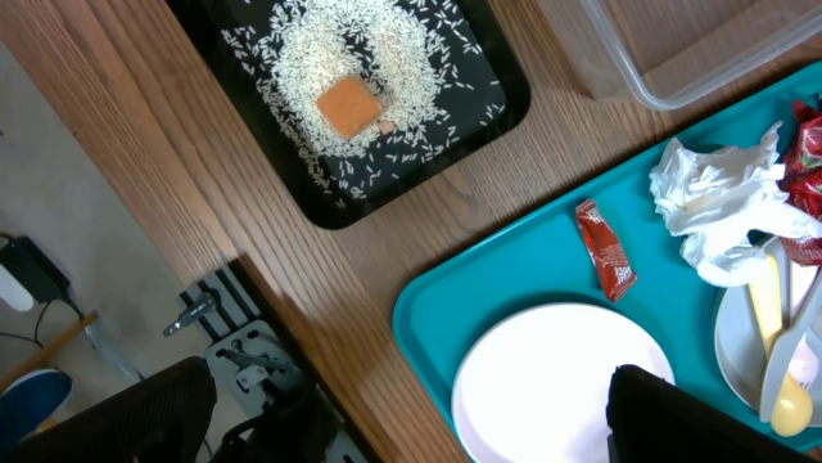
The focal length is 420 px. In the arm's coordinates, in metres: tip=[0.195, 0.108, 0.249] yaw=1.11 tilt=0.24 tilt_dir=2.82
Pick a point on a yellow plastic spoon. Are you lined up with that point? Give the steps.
Yellow plastic spoon: at (794, 405)
Where the gripper would land: (421, 206)
Gap right in the image ≈ 0.308 m
Gap up in the image ≈ -0.154 m
Image right, in the arm's axes = (cos(yaw), sin(yaw)) = (cos(1.11), sin(1.11)) = (0.445, 0.896)
Image up, in the arm's axes = (-sin(yaw), cos(yaw)) = (-0.896, 0.445)
Move = gap right × image right + gap up × image up = 0.308 × (0.445, 0.896) + (-0.154) × (-0.896, 0.445) = (0.275, 0.207) m
Goal = tip + move = (0.195, 0.108) + (0.275, 0.207) = (0.470, 0.315) m
Length of the move = √(0.275² + 0.207²) = 0.344 m
Lined up (within 0.02 m)? 0.344 ≥ 0.02, so no
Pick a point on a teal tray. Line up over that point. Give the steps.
Teal tray: at (527, 269)
Where the gripper would land: (421, 206)
Gap right in the image ≈ 0.090 m
Gap up in the image ≈ -0.051 m
Image right, in the arm's axes = (cos(yaw), sin(yaw)) = (cos(1.11), sin(1.11)) = (0.445, 0.896)
Image up, in the arm's axes = (-sin(yaw), cos(yaw)) = (-0.896, 0.445)
Move = gap right × image right + gap up × image up = 0.090 × (0.445, 0.896) + (-0.051) × (-0.896, 0.445) = (0.086, 0.058) m
Goal = tip + move = (0.195, 0.108) + (0.086, 0.058) = (0.281, 0.166) m
Length of the move = √(0.086² + 0.058²) = 0.104 m
Already lined up (within 0.02 m)? 0.104 ≥ 0.02, so no
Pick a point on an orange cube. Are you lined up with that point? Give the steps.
Orange cube: at (349, 104)
Where the gripper would land: (421, 206)
Gap right in the image ≈ -0.053 m
Gap up in the image ≈ 0.079 m
Image right, in the arm's axes = (cos(yaw), sin(yaw)) = (cos(1.11), sin(1.11)) = (0.445, 0.896)
Image up, in the arm's axes = (-sin(yaw), cos(yaw)) = (-0.896, 0.445)
Move = gap right × image right + gap up × image up = -0.053 × (0.445, 0.896) + 0.079 × (-0.896, 0.445) = (-0.094, -0.012) m
Goal = tip + move = (0.195, 0.108) + (-0.094, -0.012) = (0.101, 0.096) m
Length of the move = √((-0.094)² + (-0.012)²) = 0.095 m
Lined up (within 0.02 m)? 0.095 ≥ 0.02, so no
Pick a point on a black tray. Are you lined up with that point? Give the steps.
Black tray: at (332, 207)
Where the gripper would land: (421, 206)
Gap right in the image ≈ -0.075 m
Gap up in the image ≈ -0.002 m
Image right, in the arm's axes = (cos(yaw), sin(yaw)) = (cos(1.11), sin(1.11)) = (0.445, 0.896)
Image up, in the arm's axes = (-sin(yaw), cos(yaw)) = (-0.896, 0.445)
Move = gap right × image right + gap up × image up = -0.075 × (0.445, 0.896) + (-0.002) × (-0.896, 0.445) = (-0.032, -0.068) m
Goal = tip + move = (0.195, 0.108) + (-0.032, -0.068) = (0.163, 0.040) m
Length of the move = √((-0.032)² + (-0.068)²) = 0.075 m
Lined up (within 0.02 m)? 0.075 ≥ 0.02, so no
